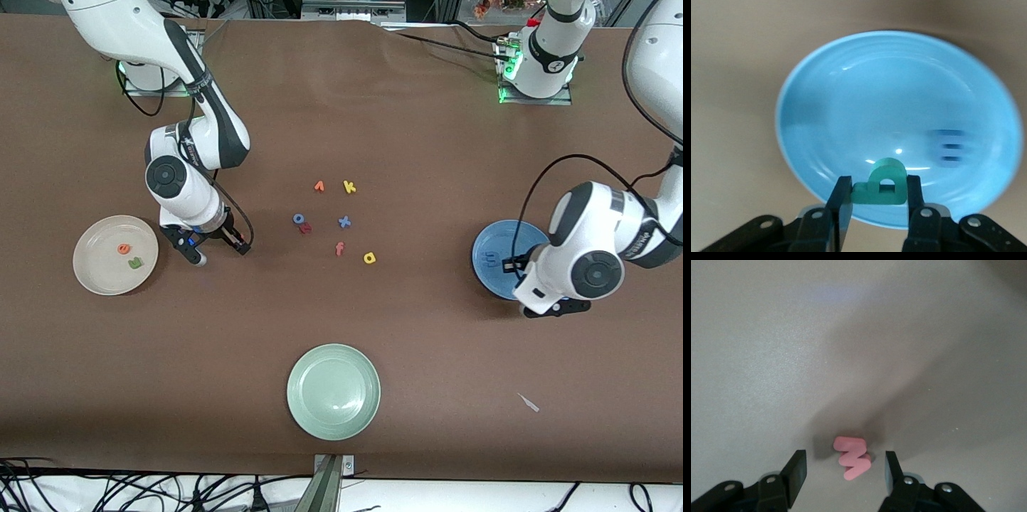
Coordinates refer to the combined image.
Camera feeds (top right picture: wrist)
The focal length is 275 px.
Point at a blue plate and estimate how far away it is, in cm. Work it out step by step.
Pixel: (851, 98)
Edge pixels: (776, 104), (1023, 139)
Size in the image = √((1023 - 776)² + (139 - 104)²) = 249 px
Actual size ≈ 19.0 cm
Depth = focal length × actual size / size in the image = 275 × 19.0 / 249 = 21.0 cm
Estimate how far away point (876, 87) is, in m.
0.219
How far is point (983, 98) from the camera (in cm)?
20.8
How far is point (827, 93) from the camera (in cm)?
22.4
